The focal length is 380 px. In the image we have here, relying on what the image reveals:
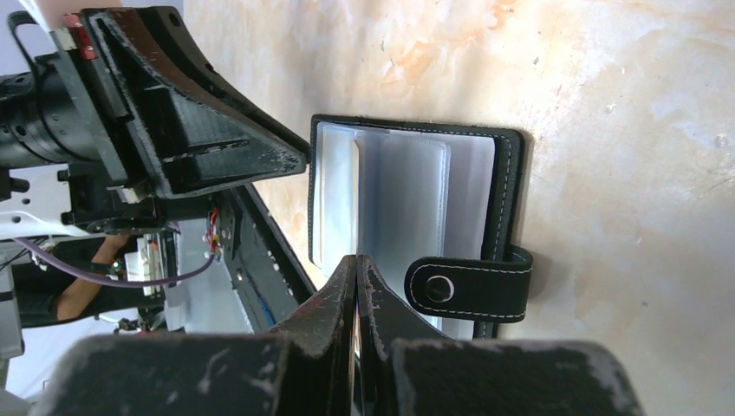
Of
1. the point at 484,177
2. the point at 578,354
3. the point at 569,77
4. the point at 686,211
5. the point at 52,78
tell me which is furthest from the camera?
the point at 52,78

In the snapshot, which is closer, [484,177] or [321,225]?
[484,177]

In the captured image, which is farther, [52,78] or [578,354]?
[52,78]

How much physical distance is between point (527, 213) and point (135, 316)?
3.35 m

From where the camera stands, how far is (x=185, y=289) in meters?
0.82

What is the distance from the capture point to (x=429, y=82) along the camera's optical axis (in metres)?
0.17

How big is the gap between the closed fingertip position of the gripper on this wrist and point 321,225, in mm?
97

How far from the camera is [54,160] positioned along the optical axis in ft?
0.75

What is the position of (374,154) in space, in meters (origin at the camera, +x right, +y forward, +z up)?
(0.004, 0.188, 0.028)

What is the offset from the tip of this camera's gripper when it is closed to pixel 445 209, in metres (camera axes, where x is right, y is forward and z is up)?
(0.036, 0.003, 0.021)

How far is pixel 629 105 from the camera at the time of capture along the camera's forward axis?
10.3 centimetres

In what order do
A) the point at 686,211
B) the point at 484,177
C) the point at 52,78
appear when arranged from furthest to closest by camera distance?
the point at 52,78 → the point at 484,177 → the point at 686,211

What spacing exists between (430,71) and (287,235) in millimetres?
202

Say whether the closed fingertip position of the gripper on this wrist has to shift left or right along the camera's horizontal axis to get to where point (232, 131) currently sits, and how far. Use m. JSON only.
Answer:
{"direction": "left", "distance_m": 0.072}

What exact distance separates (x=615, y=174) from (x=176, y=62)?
222mm

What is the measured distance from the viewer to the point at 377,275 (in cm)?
11.8

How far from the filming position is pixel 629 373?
0.11 metres

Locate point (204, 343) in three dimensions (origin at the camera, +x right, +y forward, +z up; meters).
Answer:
(-0.014, 0.033, -0.012)

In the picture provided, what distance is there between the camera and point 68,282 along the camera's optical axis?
134.4 centimetres

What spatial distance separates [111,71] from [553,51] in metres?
0.20

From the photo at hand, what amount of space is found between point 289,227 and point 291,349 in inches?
11.37

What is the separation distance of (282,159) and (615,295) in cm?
17.3

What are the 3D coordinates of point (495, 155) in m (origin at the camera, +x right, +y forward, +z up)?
(0.045, 0.133, 0.020)

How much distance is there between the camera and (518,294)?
0.12 meters

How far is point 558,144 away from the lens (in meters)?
0.12

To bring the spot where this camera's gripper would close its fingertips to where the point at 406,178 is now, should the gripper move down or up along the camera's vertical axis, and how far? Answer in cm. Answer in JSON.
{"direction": "up", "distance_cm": 3.5}

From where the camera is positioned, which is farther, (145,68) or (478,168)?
(145,68)
